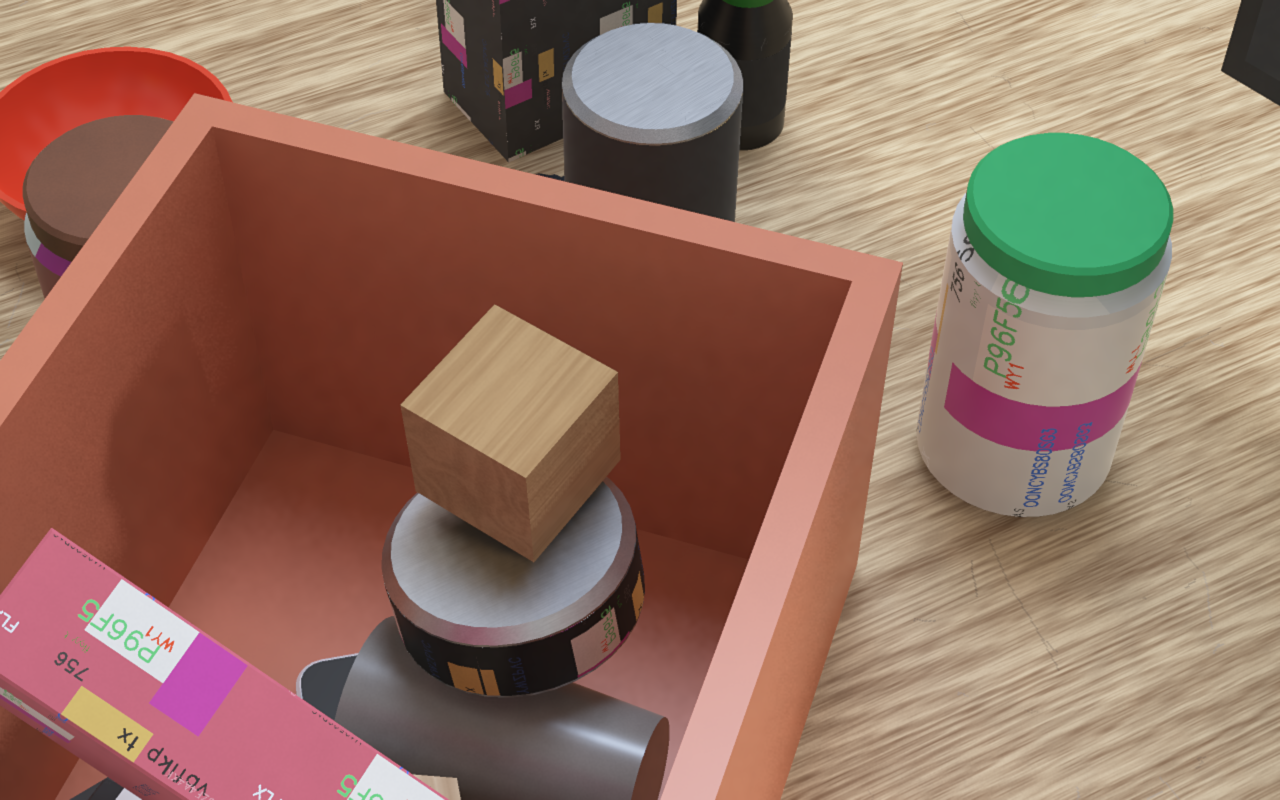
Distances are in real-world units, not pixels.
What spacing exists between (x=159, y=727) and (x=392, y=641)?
197 millimetres

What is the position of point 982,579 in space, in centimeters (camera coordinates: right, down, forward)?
(13.5, 7.1, 79.7)

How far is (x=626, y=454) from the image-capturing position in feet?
2.539

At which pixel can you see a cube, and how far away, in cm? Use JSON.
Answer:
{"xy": [513, 431], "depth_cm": 62.8}

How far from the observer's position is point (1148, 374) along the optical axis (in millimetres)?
867

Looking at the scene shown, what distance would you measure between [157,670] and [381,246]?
27.0 cm

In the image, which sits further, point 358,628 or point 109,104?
point 109,104

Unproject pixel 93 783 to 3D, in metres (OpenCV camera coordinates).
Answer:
(-0.197, 0.138, 0.731)

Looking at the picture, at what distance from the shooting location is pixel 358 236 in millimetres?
731

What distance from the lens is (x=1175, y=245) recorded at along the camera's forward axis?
0.918 metres

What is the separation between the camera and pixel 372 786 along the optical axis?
19.76 inches

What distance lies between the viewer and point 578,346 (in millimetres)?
736

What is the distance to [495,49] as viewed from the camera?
2.966 feet

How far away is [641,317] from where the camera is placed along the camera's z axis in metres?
0.713

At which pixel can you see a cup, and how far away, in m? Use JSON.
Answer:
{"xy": [501, 732], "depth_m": 0.663}

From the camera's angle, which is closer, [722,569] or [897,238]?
[722,569]

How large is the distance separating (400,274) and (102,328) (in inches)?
4.54

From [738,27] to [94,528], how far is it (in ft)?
1.229
